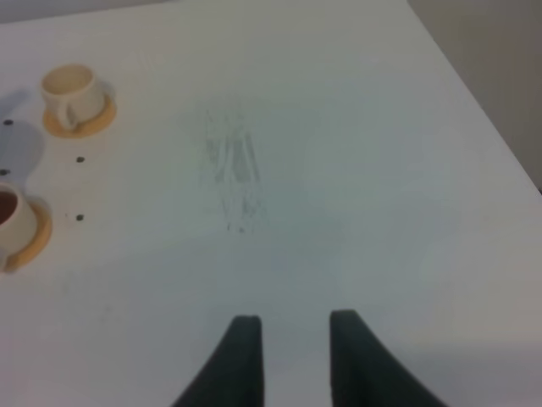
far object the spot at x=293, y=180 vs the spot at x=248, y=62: spot at x=248, y=62
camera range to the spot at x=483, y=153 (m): 0.421
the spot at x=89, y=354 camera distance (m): 0.103
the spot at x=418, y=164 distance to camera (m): 0.416
